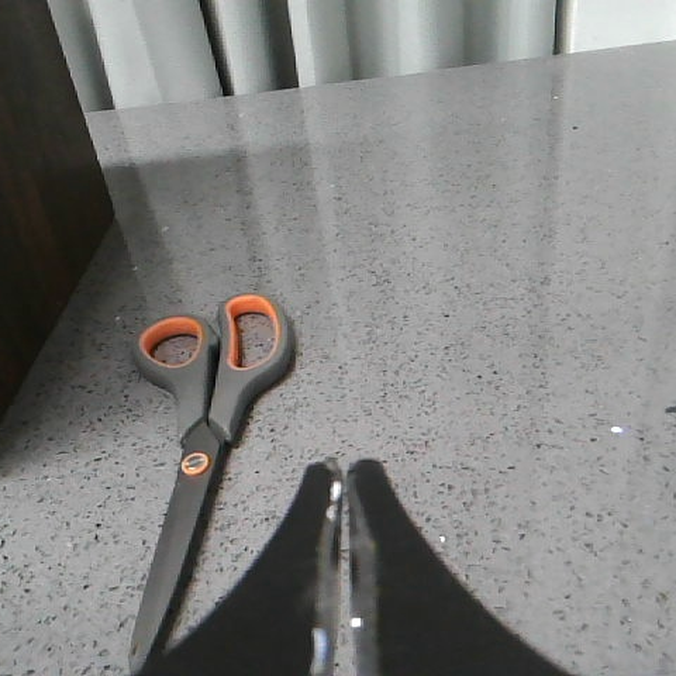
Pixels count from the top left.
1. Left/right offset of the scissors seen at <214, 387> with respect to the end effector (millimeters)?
left by 54 millimeters
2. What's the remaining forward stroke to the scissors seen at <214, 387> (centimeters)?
17.4 centimeters
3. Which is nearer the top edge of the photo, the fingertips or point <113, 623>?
the fingertips
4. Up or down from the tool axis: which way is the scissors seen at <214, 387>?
down
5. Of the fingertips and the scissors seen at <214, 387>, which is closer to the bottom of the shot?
the fingertips
